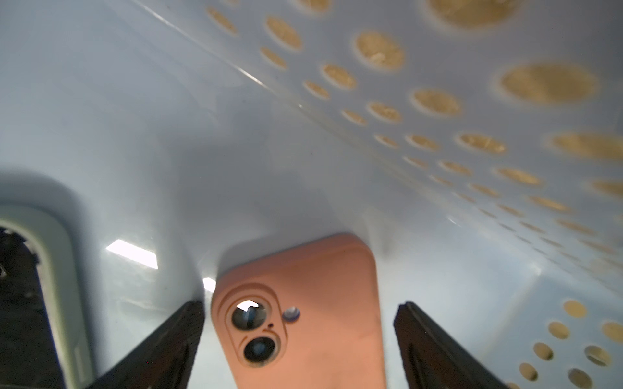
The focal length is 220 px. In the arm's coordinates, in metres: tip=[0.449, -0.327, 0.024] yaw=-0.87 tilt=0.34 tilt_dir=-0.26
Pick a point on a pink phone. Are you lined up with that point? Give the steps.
Pink phone: at (297, 312)
Spot straight below the gripper: (302, 312)
Gap right in the image: about -0.004 m
Gap up in the image: about 0.005 m
Image right, in the arm's axes = (cos(yaw), sin(yaw)) = (cos(-0.87), sin(-0.87)) = (0.645, -0.764)
Image up, in the arm's axes = (-sin(yaw), cos(yaw)) = (0.764, 0.645)
Move = gap right * image right + gap up * image up = -0.004 * (0.645, -0.764) + 0.005 * (0.764, 0.645) = (0.001, 0.006) m
Target = tip + move = (0.449, -0.327) + (0.001, 0.006) = (0.450, -0.321) m
Length of the move = sqrt(0.001^2 + 0.006^2) = 0.006 m
Lined up (within 0.02 m)? 0.006 < 0.02, so yes
